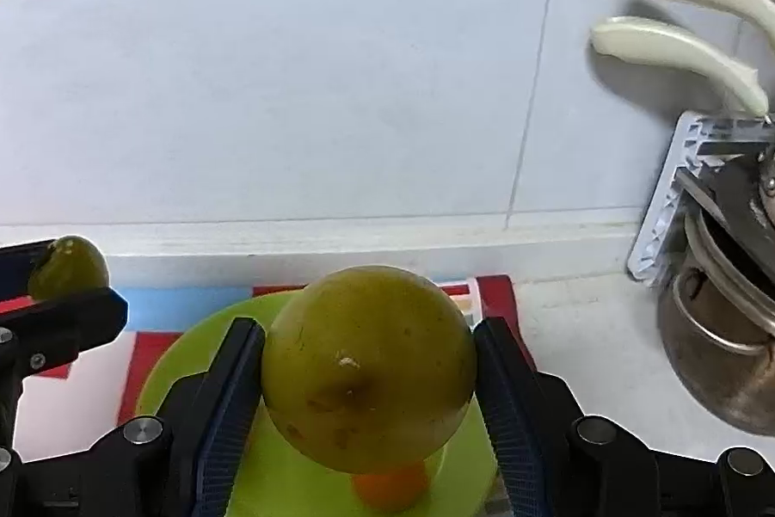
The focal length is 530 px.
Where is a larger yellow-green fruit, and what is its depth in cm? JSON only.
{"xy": [370, 369], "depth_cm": 9.3}
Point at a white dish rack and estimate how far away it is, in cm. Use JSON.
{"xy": [671, 197], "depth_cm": 37.1}
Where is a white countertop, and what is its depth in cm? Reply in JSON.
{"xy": [602, 352], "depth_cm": 36.6}
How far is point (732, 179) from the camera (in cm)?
33.1
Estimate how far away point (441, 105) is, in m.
0.357
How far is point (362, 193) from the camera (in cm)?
38.8
